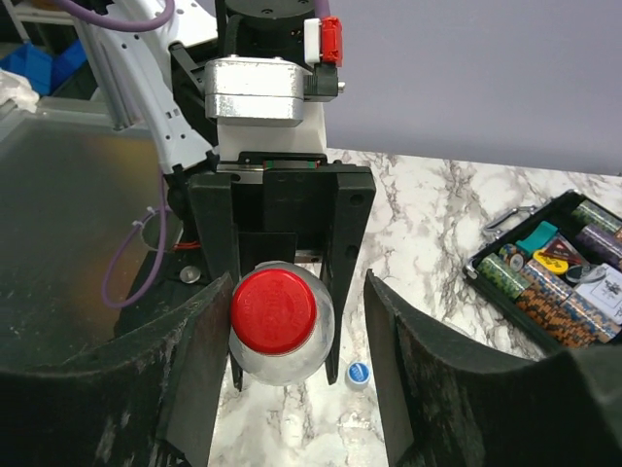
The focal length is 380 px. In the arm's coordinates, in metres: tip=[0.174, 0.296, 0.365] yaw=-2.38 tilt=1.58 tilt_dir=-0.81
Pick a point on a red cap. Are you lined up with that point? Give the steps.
Red cap: pixel (274, 309)
Where the gripper would land if it went straight down: (298, 286)
Offset right in the image ≈ -0.008 m
Offset up in the image ≈ -0.013 m
Image right, in the arm's axes = (cos(yaw), sin(yaw)) = (cos(-2.38), sin(-2.38)) = (-0.724, -0.690)
Image up, in the arm's axes = (-sin(yaw), cos(yaw)) = (0.690, -0.724)
Move = offset right * image right + offset up * image up = -0.008 * (-0.724, -0.690) + (-0.013) * (0.690, -0.724) = (-0.003, 0.015) m
Goal = tip + move = (0.174, 0.296) + (-0.003, 0.015) = (0.171, 0.311) m
Distance to move = sqrt((-0.003)^2 + 0.015^2) = 0.015 m
Lined up (within 0.02 m)? 0.015 < 0.02, so yes
